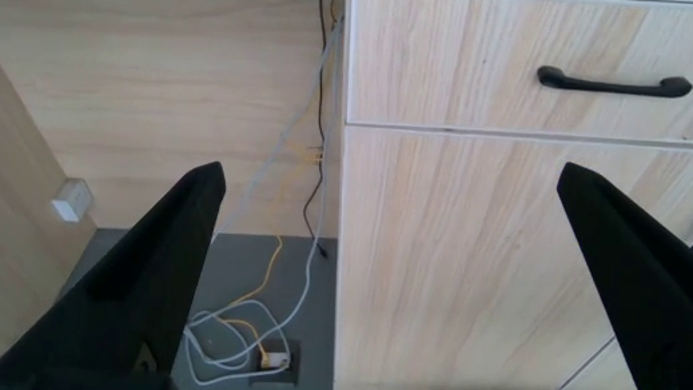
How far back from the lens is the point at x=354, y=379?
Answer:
850 millimeters
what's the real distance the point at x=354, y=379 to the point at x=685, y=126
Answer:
678 millimeters
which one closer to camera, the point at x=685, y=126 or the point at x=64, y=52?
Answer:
the point at x=685, y=126
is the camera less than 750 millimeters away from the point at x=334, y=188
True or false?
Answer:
false
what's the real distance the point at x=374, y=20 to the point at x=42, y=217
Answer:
1090 millimeters
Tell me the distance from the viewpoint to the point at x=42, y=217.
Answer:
1110 millimeters
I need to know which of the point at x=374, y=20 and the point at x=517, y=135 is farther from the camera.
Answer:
the point at x=517, y=135
